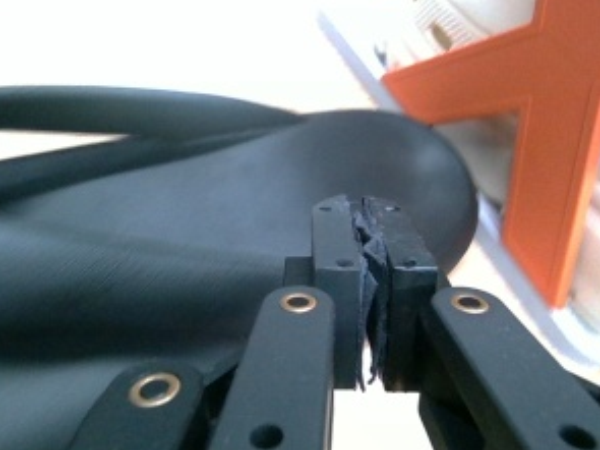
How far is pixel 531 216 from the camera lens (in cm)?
18.2

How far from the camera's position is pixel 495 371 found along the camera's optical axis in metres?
0.06

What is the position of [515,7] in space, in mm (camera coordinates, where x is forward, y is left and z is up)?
(185, -92, 93)

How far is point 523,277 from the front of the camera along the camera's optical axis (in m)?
0.19

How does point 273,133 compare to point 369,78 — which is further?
point 369,78

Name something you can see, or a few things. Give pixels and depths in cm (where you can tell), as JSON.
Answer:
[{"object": "orange brace", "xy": [582, 115], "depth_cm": 15.2}, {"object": "sandal", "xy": [114, 259]}]

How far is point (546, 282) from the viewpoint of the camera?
0.18 m

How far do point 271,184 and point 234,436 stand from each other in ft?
0.52

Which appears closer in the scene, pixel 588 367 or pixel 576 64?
pixel 576 64

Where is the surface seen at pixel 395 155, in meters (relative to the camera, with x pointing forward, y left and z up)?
(0.215, -0.047, 0.034)

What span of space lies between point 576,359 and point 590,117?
0.10 m

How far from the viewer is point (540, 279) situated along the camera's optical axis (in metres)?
0.19

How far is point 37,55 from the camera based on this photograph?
210 mm

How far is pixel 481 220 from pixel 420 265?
142 mm

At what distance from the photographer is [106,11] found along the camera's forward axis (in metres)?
0.24

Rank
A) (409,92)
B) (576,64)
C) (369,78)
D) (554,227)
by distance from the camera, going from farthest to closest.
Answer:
(369,78) > (409,92) > (554,227) > (576,64)

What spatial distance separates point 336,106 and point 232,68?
5.9 centimetres

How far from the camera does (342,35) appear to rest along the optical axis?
0.26 metres
